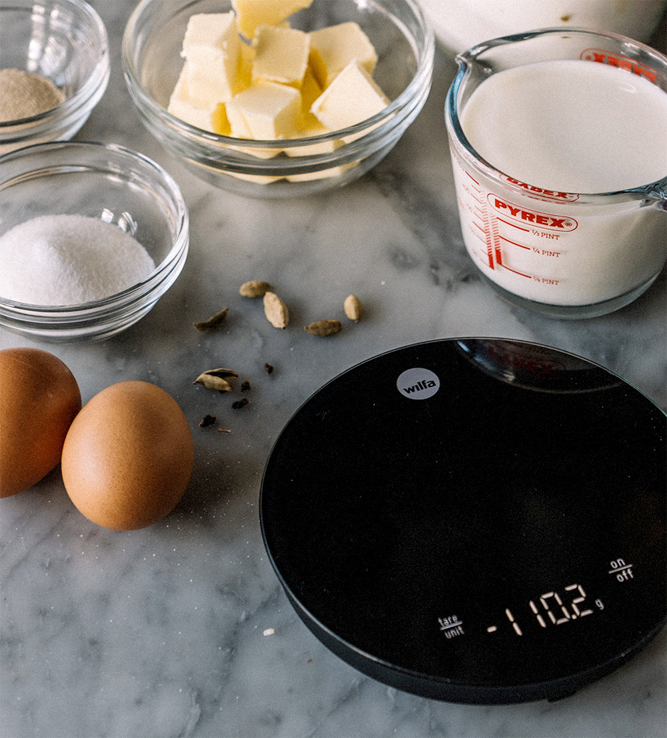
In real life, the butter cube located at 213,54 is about 3.5 centimetres long.
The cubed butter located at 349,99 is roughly 2.8 centimetres across.
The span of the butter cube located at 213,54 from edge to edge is 2.4 centimetres.
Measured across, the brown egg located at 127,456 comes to 4.4 centimetres.
